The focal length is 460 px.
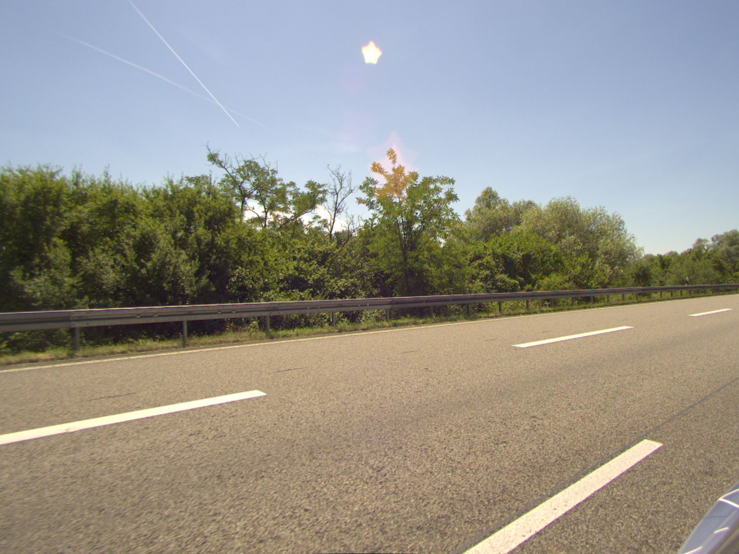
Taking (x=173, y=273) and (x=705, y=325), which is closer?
(x=173, y=273)

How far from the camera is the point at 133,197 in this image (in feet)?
46.1

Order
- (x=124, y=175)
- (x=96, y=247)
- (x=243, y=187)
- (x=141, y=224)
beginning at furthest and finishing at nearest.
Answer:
(x=243, y=187) > (x=124, y=175) > (x=96, y=247) > (x=141, y=224)

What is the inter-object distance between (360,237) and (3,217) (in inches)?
599

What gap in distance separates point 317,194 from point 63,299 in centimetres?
1625

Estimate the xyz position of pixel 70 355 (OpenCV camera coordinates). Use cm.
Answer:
(-527, 134, 806)

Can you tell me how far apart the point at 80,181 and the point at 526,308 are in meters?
15.9

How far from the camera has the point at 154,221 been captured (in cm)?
1224

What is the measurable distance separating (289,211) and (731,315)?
67.0 ft

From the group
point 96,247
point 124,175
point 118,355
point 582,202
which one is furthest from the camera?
point 582,202

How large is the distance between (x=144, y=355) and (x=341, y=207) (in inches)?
484

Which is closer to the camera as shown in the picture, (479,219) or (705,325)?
(705,325)

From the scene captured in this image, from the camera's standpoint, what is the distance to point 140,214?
11594 millimetres

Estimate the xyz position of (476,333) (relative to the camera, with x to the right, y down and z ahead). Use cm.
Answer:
(263, 133, 1132)

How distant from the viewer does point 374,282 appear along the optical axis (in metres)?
21.6

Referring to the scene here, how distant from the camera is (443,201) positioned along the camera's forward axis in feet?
60.5

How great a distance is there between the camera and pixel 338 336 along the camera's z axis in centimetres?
1076

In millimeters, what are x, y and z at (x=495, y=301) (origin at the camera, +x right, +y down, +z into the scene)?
(5451, 1011, 19822)

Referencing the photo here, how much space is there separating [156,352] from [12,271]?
3916mm

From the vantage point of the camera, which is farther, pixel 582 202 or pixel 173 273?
pixel 582 202

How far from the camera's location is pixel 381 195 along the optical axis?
17.3 metres

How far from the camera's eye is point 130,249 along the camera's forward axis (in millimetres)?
11440

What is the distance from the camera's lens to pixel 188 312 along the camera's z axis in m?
9.64
